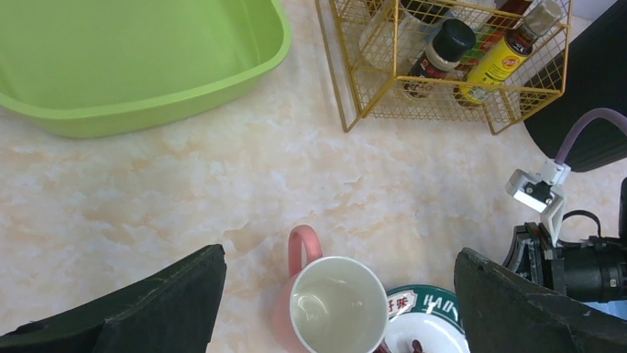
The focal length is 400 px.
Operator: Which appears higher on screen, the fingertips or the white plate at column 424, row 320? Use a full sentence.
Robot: In the photo, the fingertips appear higher than the white plate at column 424, row 320.
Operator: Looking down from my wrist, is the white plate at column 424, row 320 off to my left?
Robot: No
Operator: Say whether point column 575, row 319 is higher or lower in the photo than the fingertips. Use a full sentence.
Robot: In the photo, point column 575, row 319 appears lower than the fingertips.
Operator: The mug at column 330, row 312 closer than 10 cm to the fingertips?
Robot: No
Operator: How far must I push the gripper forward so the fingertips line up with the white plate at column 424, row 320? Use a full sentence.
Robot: Moving straight along its axis, the tool tip reaches the level of the white plate at column 424, row 320 after 10.7 cm.
